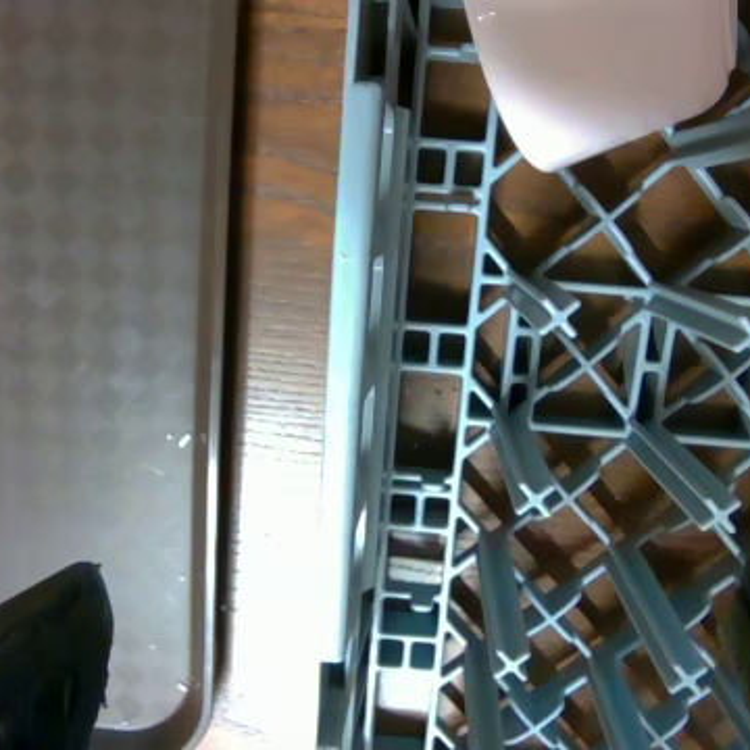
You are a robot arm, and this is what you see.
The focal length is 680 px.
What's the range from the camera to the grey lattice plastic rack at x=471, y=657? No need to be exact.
About 28 centimeters

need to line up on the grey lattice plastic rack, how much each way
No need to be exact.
3 centimeters right / 15 centimeters down

